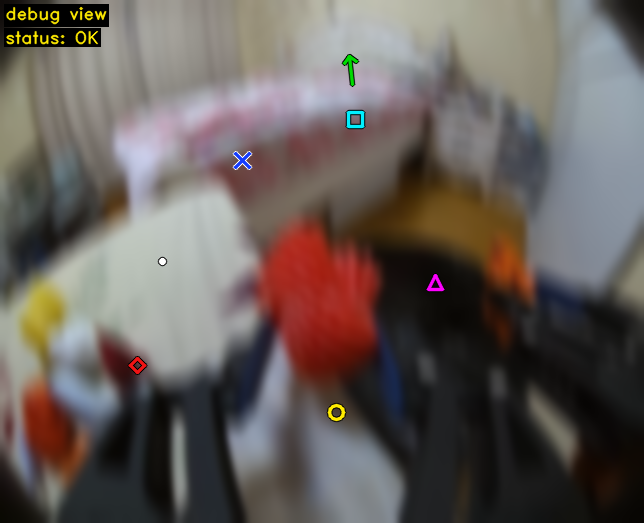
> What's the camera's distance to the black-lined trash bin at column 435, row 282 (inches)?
About 12.1 in
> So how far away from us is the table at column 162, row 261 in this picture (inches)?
About 7.9 in
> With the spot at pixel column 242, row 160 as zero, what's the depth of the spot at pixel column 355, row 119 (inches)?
About 10.6 in
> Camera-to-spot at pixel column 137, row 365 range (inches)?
About 4.2 in
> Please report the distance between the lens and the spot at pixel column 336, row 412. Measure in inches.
About 4.6 in
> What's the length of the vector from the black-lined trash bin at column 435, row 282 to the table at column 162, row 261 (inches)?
About 12.7 in
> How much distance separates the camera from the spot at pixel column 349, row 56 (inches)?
About 67.4 in
